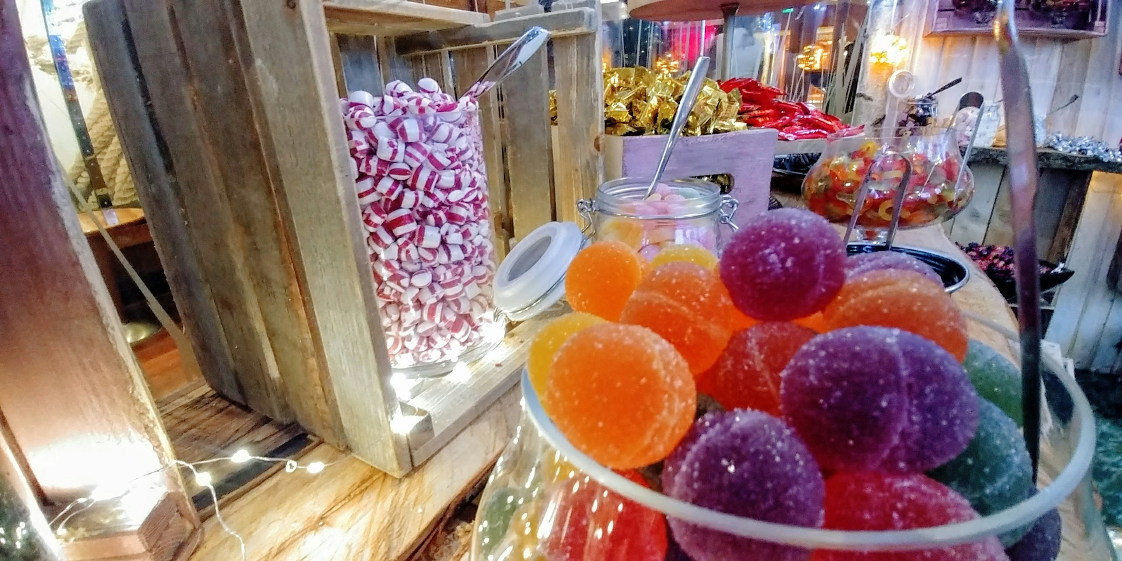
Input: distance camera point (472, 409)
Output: 53 cm
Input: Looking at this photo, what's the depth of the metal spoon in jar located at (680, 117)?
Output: 62 cm
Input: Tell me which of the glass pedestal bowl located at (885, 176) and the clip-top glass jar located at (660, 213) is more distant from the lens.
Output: the glass pedestal bowl
